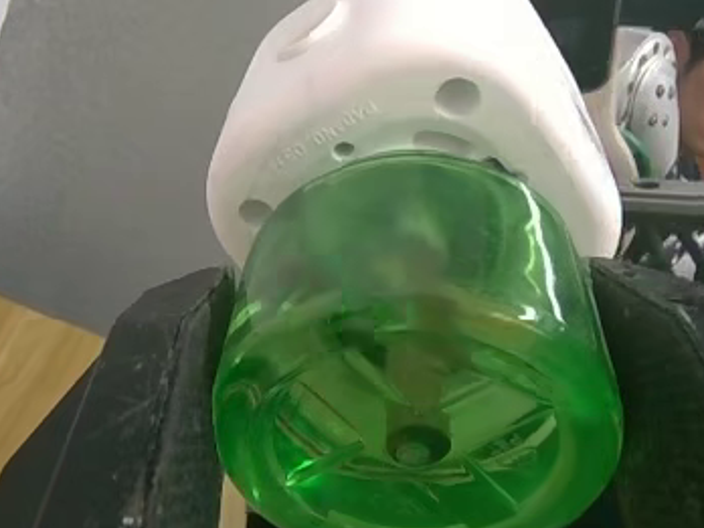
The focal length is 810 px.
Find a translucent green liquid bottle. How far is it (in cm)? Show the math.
Pixel: (419, 405)
Endpoints: (223, 357), (605, 357)
Apparent size = 605 - 223 = 382 px
Physical size ~ 3.9 cm
Distance from the camera = focal length * physical size / apparent size = 810 * 3.9 / 382 = 8.3 cm
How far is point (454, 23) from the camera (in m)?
0.101
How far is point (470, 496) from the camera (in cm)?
9.0
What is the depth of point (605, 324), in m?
0.090
